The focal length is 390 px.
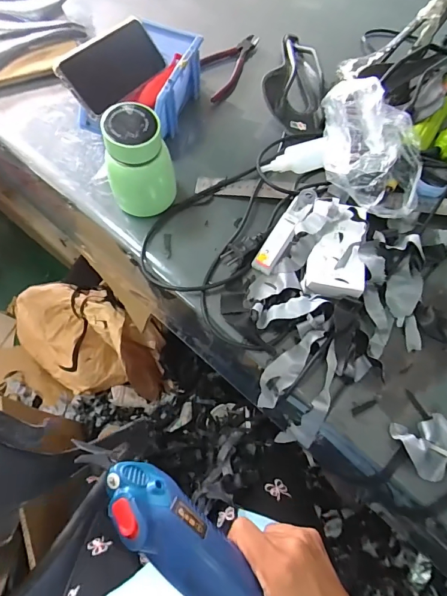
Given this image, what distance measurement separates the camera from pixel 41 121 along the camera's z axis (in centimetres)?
58.0

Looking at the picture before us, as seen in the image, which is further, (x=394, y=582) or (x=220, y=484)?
(x=394, y=582)

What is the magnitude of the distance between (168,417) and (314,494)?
420mm

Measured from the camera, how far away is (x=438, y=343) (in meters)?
0.450

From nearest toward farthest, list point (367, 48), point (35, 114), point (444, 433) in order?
1. point (444, 433)
2. point (35, 114)
3. point (367, 48)

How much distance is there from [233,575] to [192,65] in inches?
23.65

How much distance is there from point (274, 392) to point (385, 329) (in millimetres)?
151

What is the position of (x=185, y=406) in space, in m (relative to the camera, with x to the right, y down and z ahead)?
(-0.101, 0.287, 1.024)

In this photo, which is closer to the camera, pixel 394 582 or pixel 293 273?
pixel 293 273

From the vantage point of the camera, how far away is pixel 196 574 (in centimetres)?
25.4

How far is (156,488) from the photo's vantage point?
0.266 metres

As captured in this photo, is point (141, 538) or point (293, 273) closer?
point (141, 538)

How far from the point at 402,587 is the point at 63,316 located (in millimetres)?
1105

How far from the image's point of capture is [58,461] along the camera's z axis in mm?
264

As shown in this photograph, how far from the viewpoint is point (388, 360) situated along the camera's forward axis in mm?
444

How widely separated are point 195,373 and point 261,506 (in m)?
0.524

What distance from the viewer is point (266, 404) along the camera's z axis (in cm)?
42.5

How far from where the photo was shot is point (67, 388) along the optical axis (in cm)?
121.0

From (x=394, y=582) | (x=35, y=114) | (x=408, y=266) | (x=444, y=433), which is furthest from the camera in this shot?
(x=394, y=582)

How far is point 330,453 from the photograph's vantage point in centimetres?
46.7

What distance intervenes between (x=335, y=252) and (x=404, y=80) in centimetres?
34.1

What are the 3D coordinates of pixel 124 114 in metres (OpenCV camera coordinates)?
(-0.108, -0.200, 0.423)

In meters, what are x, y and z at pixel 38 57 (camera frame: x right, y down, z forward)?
(-0.290, -0.375, 0.607)
